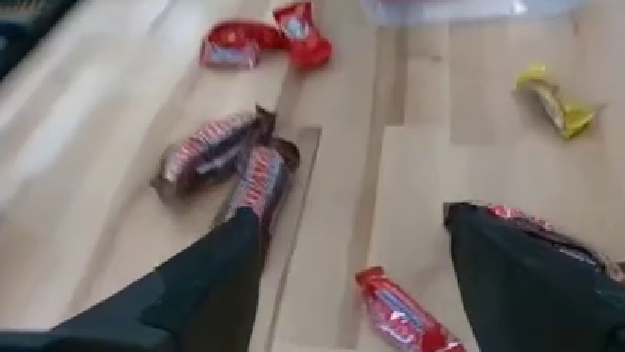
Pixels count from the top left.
The distance between the lens and the surface at <240, 193> is 290 mm.
As for the surface at <442, 35> and the surface at <354, 251>, the farther away is the surface at <442, 35>.
Between the surface at <354, 251> and the surface at <205, 278>, the distance is 207 mm.
The camera is separated from the surface at <105, 41> by 510 mm.
